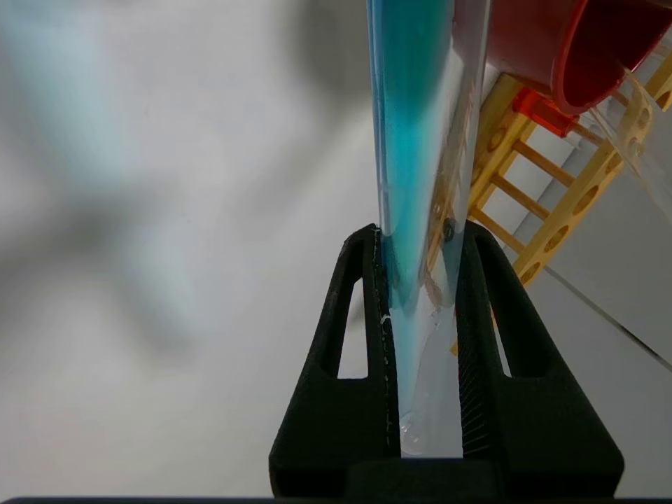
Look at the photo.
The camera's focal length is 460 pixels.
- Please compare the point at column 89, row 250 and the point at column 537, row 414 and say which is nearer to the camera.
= point at column 537, row 414
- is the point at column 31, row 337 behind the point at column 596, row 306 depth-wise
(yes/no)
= no
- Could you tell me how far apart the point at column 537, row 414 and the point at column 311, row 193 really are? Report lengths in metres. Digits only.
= 0.186
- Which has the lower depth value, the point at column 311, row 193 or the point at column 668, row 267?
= point at column 311, row 193
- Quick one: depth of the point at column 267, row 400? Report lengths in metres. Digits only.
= 0.385
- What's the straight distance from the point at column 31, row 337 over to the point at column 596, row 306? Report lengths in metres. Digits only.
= 0.460
